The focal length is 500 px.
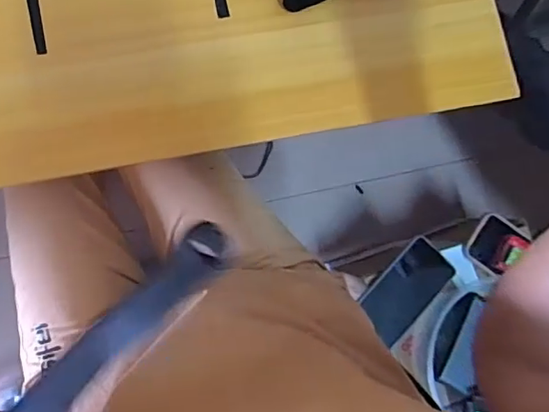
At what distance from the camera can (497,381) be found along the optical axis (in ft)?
1.186

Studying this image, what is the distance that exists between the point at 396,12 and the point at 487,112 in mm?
481

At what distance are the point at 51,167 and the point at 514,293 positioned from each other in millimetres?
338

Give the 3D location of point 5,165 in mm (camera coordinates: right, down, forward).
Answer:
(-223, -32, 384)

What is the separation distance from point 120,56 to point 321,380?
28.5 cm

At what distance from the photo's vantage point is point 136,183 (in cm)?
49.7

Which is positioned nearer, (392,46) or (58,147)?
(58,147)

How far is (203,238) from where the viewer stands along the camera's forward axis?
0.262 meters

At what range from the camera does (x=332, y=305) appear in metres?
0.480

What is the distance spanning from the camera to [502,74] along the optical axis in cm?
49.7

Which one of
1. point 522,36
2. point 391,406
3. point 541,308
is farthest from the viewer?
point 522,36

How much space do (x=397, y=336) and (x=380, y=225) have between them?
0.836 feet

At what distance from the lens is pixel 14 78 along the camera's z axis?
0.380 metres

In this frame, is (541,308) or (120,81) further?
(120,81)

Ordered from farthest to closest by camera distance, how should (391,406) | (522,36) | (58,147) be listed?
(522,36)
(58,147)
(391,406)

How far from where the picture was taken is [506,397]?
353 millimetres

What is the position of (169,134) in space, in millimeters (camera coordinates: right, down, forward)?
(-93, -63, 431)

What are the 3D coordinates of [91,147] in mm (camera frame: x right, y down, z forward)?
(-157, -50, 410)

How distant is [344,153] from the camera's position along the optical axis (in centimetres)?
98.6

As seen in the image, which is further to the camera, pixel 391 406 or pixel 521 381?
pixel 521 381

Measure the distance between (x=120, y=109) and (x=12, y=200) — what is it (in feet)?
0.500

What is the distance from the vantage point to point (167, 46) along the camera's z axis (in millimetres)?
413

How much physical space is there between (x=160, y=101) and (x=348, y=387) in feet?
0.840
